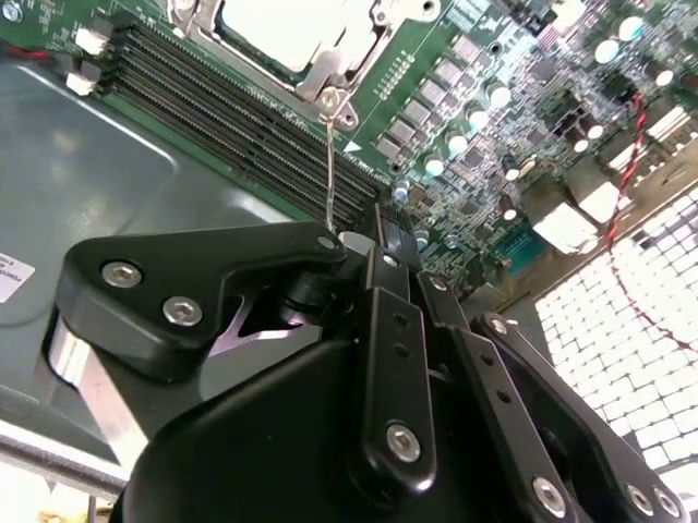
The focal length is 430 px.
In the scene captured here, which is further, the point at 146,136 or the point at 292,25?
the point at 146,136

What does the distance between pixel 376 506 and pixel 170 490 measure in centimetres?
2.8

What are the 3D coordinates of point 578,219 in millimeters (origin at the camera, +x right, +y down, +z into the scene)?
(99, -17, 184)

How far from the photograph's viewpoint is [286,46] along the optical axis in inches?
6.88

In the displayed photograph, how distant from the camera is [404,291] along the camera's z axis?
0.371 feet

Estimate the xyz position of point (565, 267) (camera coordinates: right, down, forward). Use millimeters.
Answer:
(100, 4, 197)

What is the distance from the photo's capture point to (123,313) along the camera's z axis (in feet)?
0.223

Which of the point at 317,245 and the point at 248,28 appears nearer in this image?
the point at 317,245

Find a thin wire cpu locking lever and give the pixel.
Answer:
[331,171]

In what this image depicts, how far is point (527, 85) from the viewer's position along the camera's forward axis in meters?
0.180

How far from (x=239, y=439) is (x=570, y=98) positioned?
0.603 ft

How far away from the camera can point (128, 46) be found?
185 mm

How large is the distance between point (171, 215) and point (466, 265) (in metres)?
0.154

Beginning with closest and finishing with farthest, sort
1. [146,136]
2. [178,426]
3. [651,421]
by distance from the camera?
1. [178,426]
2. [651,421]
3. [146,136]

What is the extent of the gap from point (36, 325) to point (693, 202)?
230mm

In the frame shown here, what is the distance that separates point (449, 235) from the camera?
230 millimetres

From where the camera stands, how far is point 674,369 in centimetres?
13.5

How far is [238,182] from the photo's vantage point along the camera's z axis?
22.5cm

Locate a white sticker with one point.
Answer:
[11, 278]
